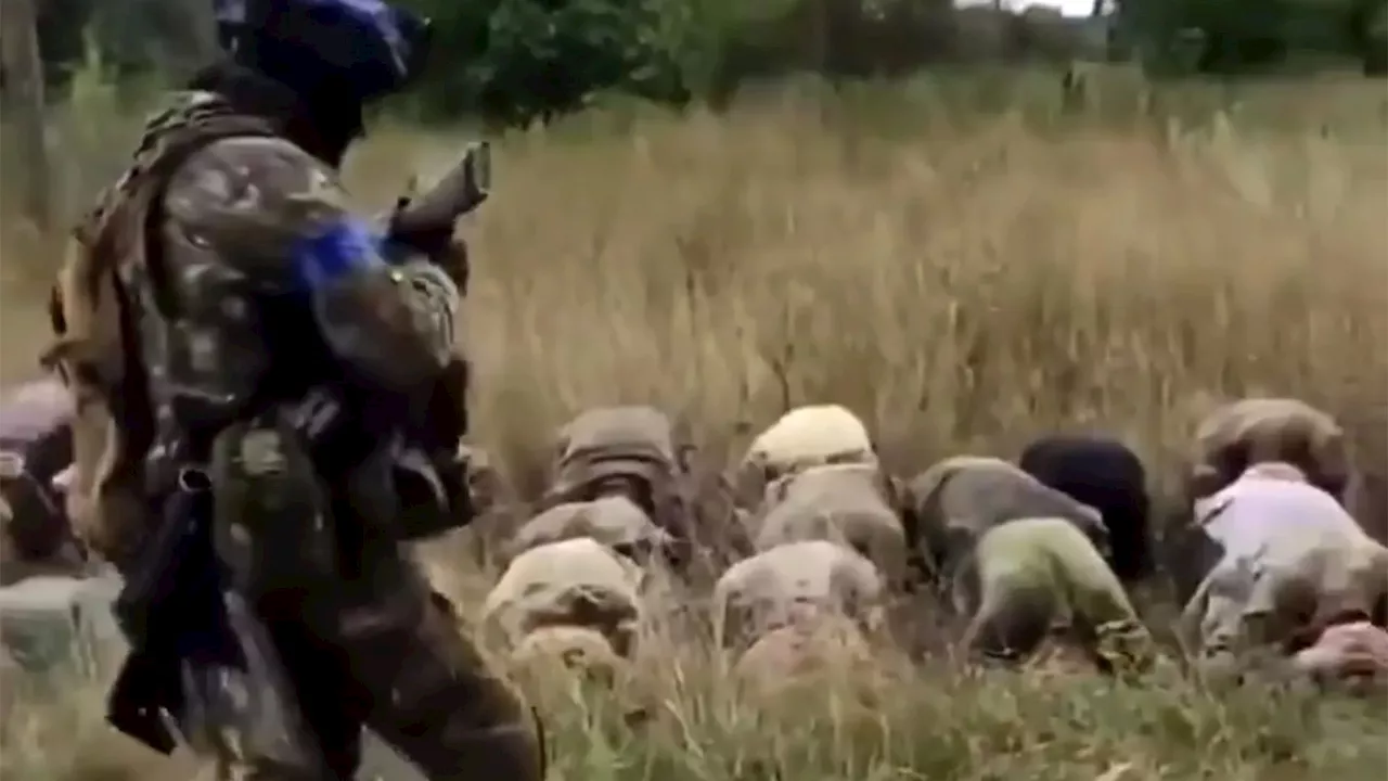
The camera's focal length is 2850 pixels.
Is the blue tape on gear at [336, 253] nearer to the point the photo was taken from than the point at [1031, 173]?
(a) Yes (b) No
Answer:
(a)
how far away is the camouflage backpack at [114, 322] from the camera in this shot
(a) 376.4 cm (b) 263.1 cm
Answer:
(a)
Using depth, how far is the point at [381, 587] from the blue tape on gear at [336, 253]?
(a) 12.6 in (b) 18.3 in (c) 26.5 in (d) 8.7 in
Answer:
(b)
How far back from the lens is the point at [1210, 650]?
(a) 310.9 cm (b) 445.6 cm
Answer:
(b)
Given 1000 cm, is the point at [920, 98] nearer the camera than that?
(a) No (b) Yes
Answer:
(b)
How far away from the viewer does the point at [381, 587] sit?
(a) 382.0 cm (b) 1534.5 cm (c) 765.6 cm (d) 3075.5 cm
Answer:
(a)
